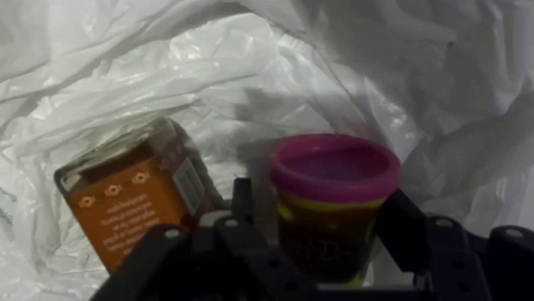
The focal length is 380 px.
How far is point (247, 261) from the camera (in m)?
0.097
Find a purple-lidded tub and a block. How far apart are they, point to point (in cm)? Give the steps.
Purple-lidded tub: pixel (333, 225), depth ≈ 13.8 cm
Block: pixel (133, 209), depth ≈ 14.4 cm
Gap across the image ≈ 7.4 cm
Depth gap = 14.4 − 13.8 = 0.6 cm
Straight-line distance = √(gap across the image² + depth gap²) = √(7.4² + 0.6²) = 7.4 cm
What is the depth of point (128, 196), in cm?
14.2
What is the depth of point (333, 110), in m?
0.168
